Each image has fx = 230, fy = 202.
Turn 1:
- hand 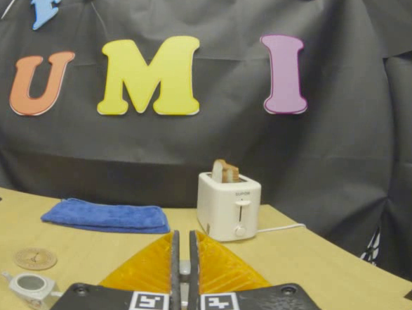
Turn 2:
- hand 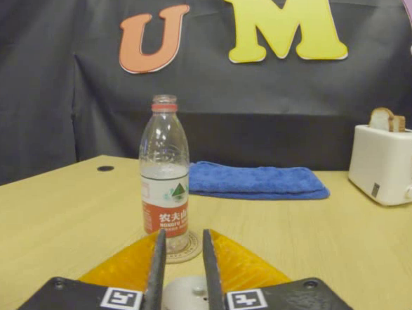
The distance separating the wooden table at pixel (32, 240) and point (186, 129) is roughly 62.9 centimetres.
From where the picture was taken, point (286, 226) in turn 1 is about 62.8 centimetres away.
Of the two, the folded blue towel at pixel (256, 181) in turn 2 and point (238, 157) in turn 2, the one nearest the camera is the folded blue towel at pixel (256, 181) in turn 2.
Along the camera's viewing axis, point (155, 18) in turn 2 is 73.9 centimetres out.
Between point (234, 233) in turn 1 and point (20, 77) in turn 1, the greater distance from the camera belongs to point (20, 77) in turn 1.
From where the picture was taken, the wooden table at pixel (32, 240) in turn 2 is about 27.9 centimetres away.
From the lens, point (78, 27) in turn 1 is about 72.2 centimetres away.
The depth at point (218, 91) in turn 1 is 72.9 centimetres.
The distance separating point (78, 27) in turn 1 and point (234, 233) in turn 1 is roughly 102.3 centimetres.
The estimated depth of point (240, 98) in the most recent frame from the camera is 69.9 centimetres.
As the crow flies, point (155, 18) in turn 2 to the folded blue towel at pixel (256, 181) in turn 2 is 75.8 centimetres.
